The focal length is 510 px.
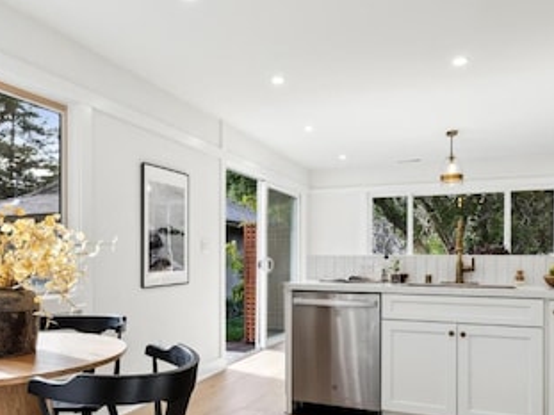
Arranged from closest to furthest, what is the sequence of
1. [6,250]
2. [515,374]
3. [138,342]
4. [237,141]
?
[6,250] < [515,374] < [138,342] < [237,141]

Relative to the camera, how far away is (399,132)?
5.68 meters

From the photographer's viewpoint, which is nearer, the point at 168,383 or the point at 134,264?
the point at 168,383

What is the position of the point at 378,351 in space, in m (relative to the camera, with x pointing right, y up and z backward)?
(0.66, -0.95, -3.29)

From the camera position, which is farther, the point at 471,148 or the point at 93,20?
the point at 471,148

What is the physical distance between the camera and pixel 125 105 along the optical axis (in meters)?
3.75

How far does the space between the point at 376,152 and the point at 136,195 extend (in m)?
3.72

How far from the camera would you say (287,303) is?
3517 millimetres

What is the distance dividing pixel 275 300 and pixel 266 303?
64cm

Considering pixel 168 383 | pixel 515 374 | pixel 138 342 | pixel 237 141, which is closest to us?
pixel 168 383

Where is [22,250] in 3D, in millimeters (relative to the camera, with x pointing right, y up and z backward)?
(-934, -161, -1836)

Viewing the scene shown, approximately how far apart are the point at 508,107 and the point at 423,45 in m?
1.78

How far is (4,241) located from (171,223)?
2.38m

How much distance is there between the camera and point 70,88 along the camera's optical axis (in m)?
3.23

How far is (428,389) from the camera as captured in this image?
10.4 ft

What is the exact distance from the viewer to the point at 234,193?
6.76 meters

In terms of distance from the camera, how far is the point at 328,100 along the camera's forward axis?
4.59m

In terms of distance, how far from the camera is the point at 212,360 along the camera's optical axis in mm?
4691

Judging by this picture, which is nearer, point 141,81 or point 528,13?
point 528,13

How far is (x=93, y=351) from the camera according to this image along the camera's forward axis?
1.83 meters

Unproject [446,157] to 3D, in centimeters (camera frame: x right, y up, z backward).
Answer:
(219, 62, -689)

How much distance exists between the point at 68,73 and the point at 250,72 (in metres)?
1.27

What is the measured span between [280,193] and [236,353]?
2338 millimetres
